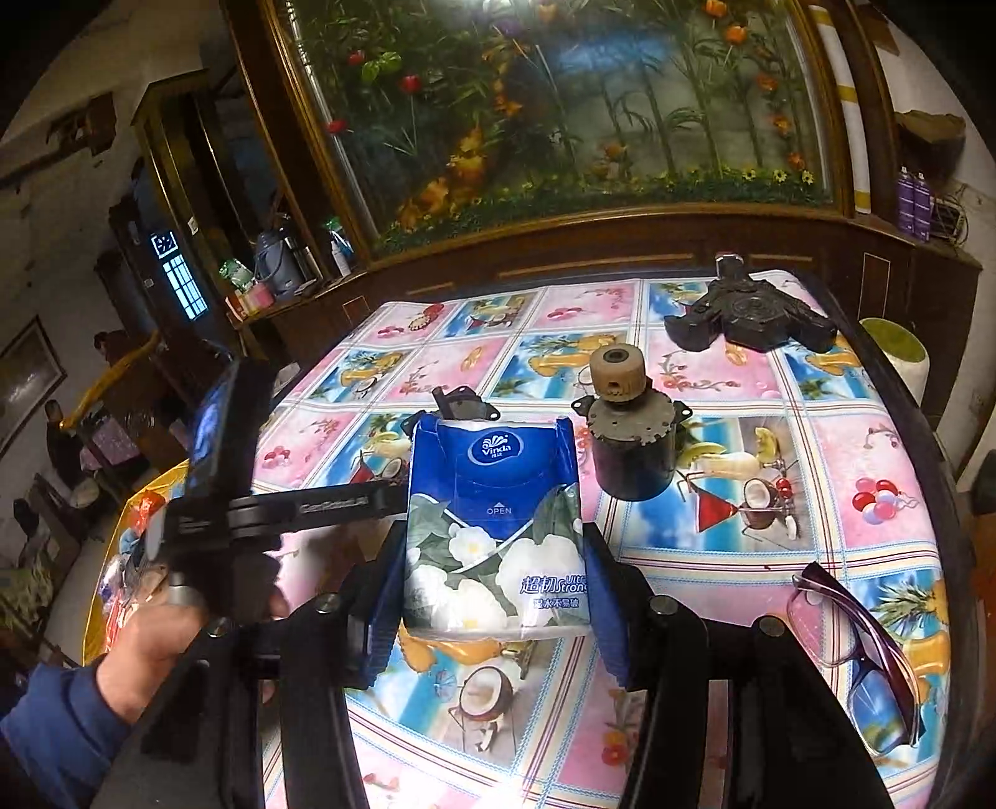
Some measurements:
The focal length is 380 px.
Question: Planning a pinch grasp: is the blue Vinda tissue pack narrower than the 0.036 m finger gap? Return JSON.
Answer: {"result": false}

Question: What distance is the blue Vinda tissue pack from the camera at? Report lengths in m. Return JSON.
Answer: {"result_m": 0.111}

